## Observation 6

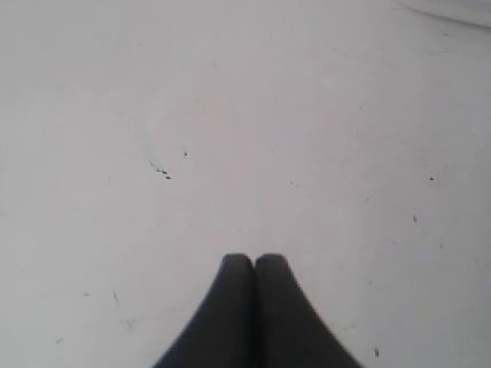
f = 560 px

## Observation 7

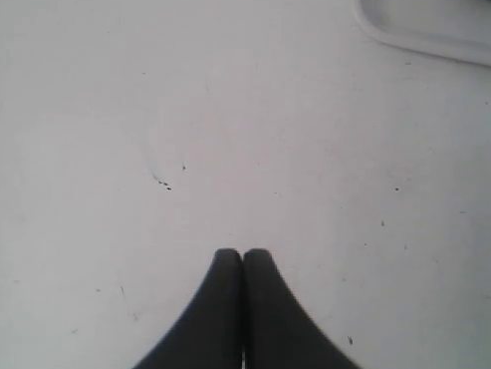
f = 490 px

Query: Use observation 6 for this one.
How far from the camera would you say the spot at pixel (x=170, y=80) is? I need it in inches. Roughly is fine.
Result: 13 inches
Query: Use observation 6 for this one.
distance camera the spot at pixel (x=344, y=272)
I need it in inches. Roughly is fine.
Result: 12 inches
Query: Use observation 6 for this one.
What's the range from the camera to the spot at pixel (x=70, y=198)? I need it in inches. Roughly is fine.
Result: 12 inches
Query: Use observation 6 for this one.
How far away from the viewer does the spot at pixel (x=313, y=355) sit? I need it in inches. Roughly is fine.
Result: 3 inches
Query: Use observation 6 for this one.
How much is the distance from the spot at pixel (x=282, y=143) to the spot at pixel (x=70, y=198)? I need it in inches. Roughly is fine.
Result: 5 inches
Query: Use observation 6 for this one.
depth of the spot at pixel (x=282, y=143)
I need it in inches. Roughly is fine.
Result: 13 inches
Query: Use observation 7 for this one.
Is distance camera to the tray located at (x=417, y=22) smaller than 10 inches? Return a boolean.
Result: false
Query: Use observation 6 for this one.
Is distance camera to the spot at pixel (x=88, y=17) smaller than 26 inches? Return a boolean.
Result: true
